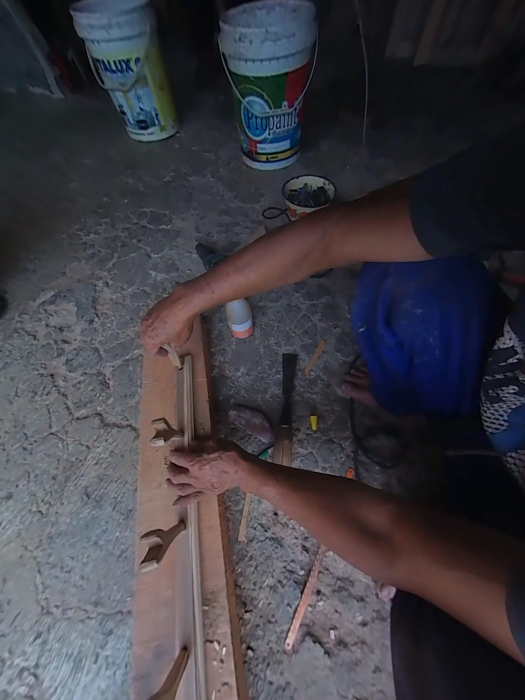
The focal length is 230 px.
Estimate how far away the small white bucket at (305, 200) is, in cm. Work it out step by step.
Edge pixels: (285, 205), (334, 185)
Actual span ≈ 19.1 cm
Span in the image = √((334 − 285)² + (205 − 185)²) = 53 px
Depth = focal length × actual span ÷ span in the image = 230 × 19.1 ÷ 53 = 82.9 cm
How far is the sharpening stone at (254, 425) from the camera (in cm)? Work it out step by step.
Edge pixels: (228, 411), (274, 439)
Actual span ≈ 12.8 cm
Span in the image = √((274 − 228)² + (439 − 411)²) = 54 px
Depth = focal length × actual span ÷ span in the image = 230 × 12.8 ÷ 54 = 54.5 cm
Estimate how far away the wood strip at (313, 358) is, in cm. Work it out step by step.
Edge pixels: (324, 341), (304, 376)
Actual span ≈ 11.0 cm
Span in the image = √((324 − 304)² + (376 − 341)²) = 40 px
Depth = focal length × actual span ÷ span in the image = 230 × 11.0 ÷ 40 = 63.2 cm
